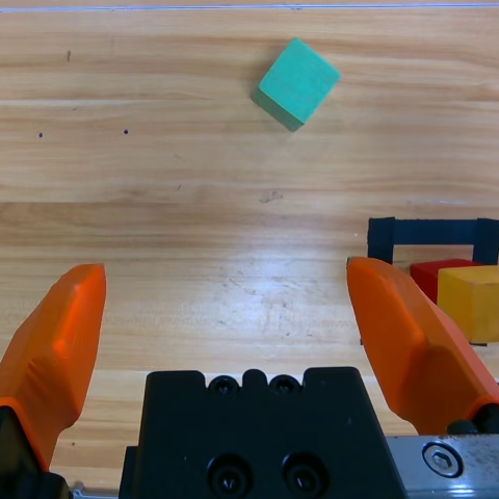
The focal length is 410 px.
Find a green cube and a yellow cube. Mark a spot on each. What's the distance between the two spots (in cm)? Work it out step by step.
Green cube: pixel (298, 82), depth ≈ 26.5 cm
Yellow cube: pixel (478, 296), depth ≈ 24.3 cm
Gap in the image plane ≈ 17.1 cm
Depth gap = 26.5 - 24.3 = 2.2 cm
Total distance = √(gap in the image plane² + depth gap²) = √(17.1² + 2.2²) = 17.2 cm
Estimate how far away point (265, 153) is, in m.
0.312
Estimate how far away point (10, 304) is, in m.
0.338
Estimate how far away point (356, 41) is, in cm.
29.7
